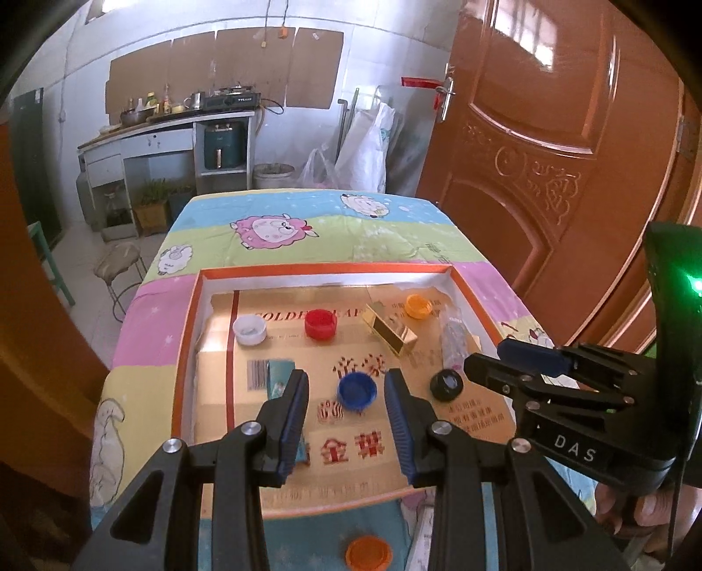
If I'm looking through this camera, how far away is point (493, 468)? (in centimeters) 6.2 cm.
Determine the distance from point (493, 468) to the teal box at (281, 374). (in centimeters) Close to 16.8 cm.
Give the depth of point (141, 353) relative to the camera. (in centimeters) I'd say 19.9 cm.
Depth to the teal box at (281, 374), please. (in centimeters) The depth is 19.9 cm.
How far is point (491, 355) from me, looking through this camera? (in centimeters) Roughly 25.8 cm.
